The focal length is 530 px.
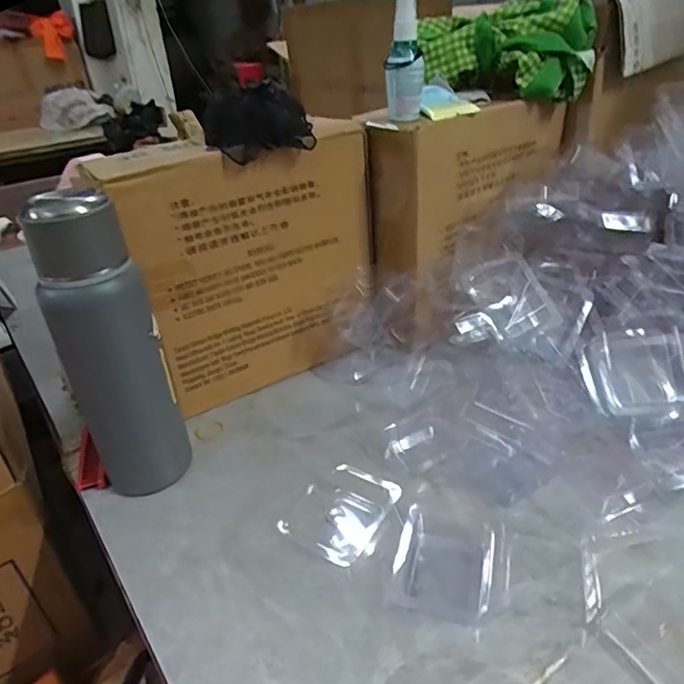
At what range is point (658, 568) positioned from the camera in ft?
1.33

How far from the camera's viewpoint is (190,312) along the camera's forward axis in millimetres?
547

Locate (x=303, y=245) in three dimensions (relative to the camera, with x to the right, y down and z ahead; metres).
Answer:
(-0.043, -0.107, 0.590)

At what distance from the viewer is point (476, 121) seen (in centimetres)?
59.2

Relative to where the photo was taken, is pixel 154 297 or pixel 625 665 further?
pixel 154 297

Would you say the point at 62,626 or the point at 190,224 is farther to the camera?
the point at 62,626

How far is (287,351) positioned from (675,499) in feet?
1.34

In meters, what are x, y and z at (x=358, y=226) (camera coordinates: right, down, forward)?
(0.019, -0.132, 0.613)

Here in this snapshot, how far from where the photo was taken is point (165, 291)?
1.705ft

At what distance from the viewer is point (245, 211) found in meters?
0.53

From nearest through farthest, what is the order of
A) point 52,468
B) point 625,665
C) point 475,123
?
point 625,665 < point 475,123 < point 52,468

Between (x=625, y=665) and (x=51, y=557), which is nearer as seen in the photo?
(x=625, y=665)

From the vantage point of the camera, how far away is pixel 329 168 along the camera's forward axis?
0.57 metres

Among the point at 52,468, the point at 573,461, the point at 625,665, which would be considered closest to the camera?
the point at 625,665

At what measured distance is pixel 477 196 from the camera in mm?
642

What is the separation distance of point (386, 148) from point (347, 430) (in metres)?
0.31

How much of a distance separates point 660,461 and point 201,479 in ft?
1.37

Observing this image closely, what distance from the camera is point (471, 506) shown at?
1.526ft

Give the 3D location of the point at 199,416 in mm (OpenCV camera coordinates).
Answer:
(-163, 85, 605)

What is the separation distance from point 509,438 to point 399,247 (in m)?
0.24

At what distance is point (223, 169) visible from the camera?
0.49 meters

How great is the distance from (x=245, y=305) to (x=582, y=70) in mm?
464

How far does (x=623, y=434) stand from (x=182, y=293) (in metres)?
0.43
